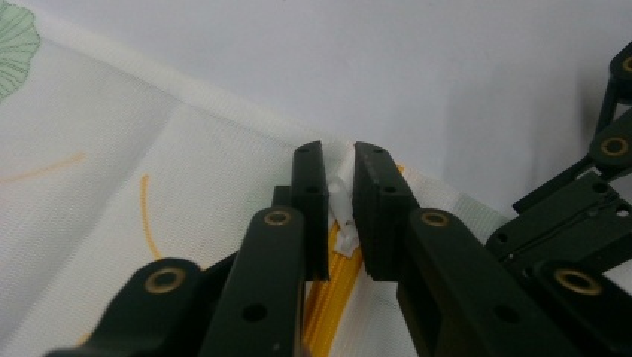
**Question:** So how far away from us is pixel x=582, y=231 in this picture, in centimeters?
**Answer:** around 8.6 centimeters

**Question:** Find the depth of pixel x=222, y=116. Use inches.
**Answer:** around 4.6 inches

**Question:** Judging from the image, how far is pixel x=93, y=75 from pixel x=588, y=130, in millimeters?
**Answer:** around 209 millimeters

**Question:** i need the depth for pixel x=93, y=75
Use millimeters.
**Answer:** around 116 millimeters

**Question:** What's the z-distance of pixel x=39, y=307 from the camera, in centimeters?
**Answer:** around 8.8 centimeters

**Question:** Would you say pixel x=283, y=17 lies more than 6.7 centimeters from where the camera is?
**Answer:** yes

